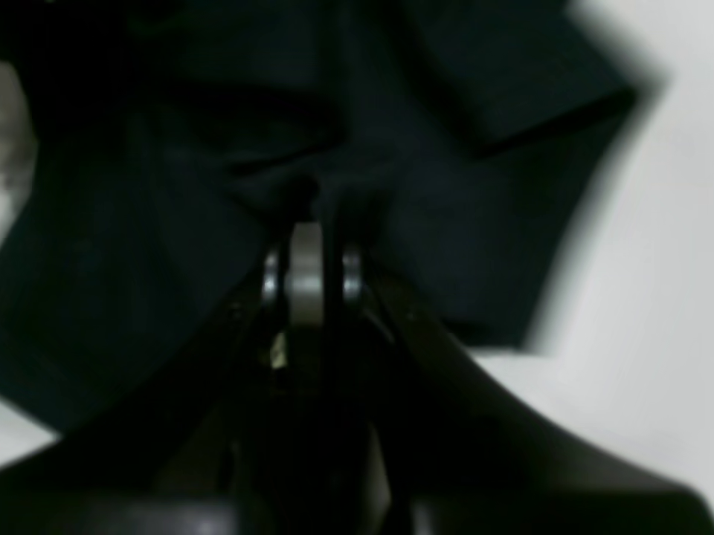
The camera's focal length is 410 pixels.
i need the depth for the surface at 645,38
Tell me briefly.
Its depth is about 18.8 cm.
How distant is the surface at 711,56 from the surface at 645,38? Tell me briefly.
Estimated: 2.7 cm.
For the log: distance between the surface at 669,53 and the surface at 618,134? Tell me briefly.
That's roughly 4.7 cm.
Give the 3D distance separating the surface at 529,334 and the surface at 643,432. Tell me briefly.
About 6.0 cm.
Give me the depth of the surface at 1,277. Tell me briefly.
Somewhere near 16.3 cm.
